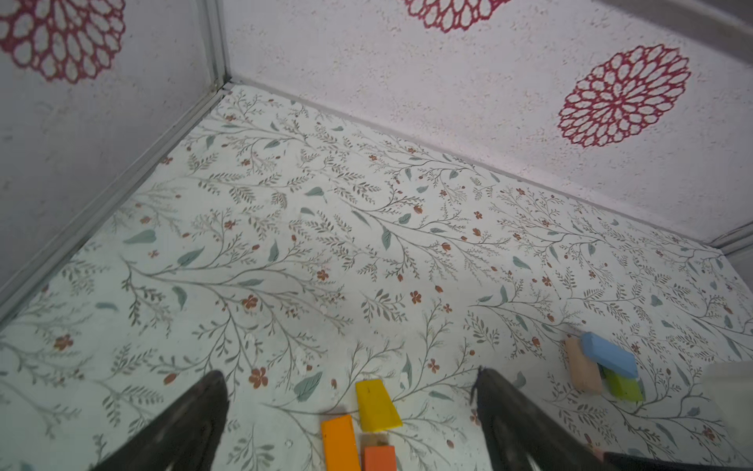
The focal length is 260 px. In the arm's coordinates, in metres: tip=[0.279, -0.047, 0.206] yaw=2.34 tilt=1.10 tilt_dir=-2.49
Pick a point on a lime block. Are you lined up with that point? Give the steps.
Lime block: at (623, 385)
Going straight down, the gripper lands at: (305, 417)
Error right in the image ≈ 0.398 m
Error up in the image ≈ 0.031 m
Image right, in the arm's axes = (cos(yaw), sin(yaw)) = (cos(2.34), sin(2.34)) = (-0.696, 0.718)
Image up, in the arm's axes = (-sin(yaw), cos(yaw)) = (-0.718, -0.696)
Move = error right × image right + error up × image up = 0.398 × (-0.696, 0.718) + 0.031 × (-0.718, -0.696) = (-0.299, 0.264) m
Target = tip + move = (0.279, -0.047) + (-0.299, 0.264) = (-0.020, 0.217) m
Distance to move = √((-0.299)² + 0.264²) = 0.399 m
Lined up (within 0.02 m)? 0.399 ≥ 0.02, so no
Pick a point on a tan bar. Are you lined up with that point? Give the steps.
Tan bar: at (583, 371)
Going straight down, the gripper lands at: (305, 417)
Error right in the image ≈ 0.345 m
Error up in the image ≈ 0.044 m
Image right, in the arm's axes = (cos(yaw), sin(yaw)) = (cos(2.34), sin(2.34)) = (-0.696, 0.718)
Image up, in the arm's axes = (-sin(yaw), cos(yaw)) = (-0.718, -0.696)
Move = error right × image right + error up × image up = 0.345 × (-0.696, 0.718) + 0.044 × (-0.718, -0.696) = (-0.272, 0.217) m
Target = tip + move = (0.279, -0.047) + (-0.272, 0.217) = (0.007, 0.170) m
Distance to move = √((-0.272)² + 0.217²) = 0.348 m
Lined up (within 0.02 m)? 0.348 ≥ 0.02, so no
